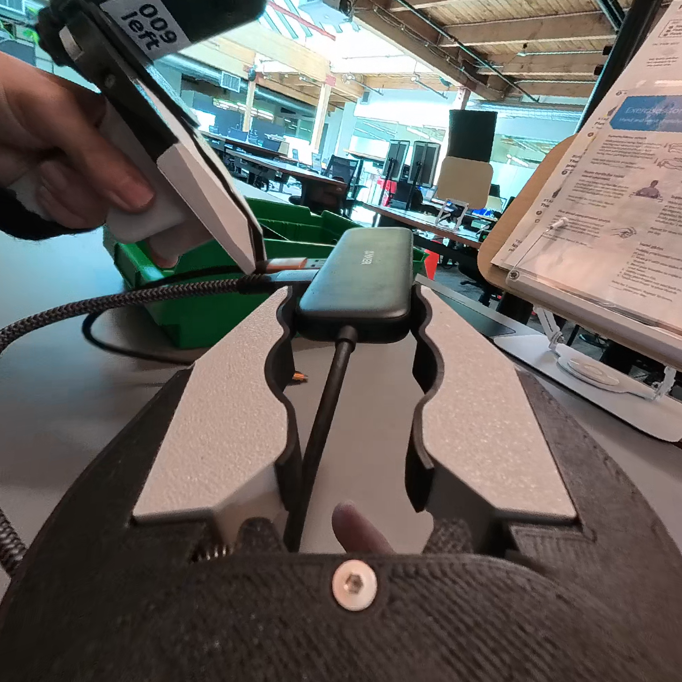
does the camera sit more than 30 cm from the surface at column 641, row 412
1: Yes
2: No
1
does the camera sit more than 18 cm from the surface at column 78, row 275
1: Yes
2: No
1
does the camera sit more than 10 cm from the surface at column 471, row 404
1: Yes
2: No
2
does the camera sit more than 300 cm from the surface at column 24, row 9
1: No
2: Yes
2
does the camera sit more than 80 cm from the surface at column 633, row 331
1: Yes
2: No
2
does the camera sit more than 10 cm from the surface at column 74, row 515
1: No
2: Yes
1
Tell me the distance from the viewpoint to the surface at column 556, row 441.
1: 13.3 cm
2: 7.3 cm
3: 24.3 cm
2
